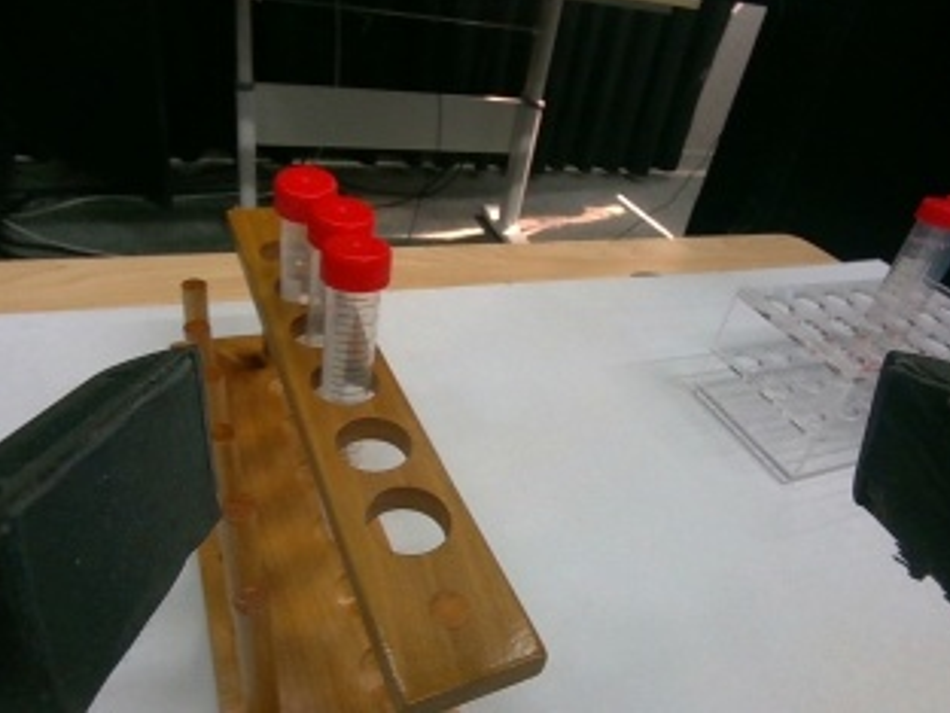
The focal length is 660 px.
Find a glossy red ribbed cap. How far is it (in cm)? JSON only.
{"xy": [351, 266], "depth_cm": 18.9}
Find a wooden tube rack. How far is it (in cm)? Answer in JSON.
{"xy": [345, 659], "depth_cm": 21.2}
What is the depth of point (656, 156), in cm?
265.3
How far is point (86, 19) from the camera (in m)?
1.407
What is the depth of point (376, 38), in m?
1.918
